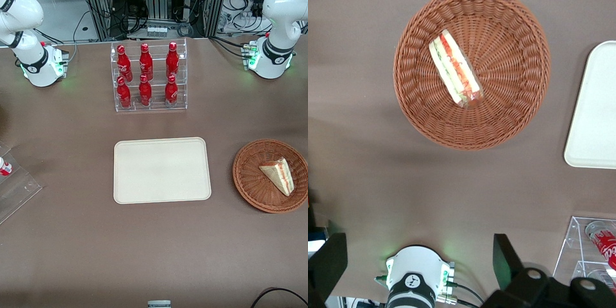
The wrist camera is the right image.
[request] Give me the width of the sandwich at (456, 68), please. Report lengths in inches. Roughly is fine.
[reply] I'd say 2 inches.
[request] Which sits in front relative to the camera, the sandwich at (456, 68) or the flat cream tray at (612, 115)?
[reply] The sandwich is the nearer one.
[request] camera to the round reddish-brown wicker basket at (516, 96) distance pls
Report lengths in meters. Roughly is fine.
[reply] Roughly 0.51 meters from the viewpoint.
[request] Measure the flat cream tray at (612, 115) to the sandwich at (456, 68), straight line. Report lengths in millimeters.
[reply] It's about 364 millimeters.
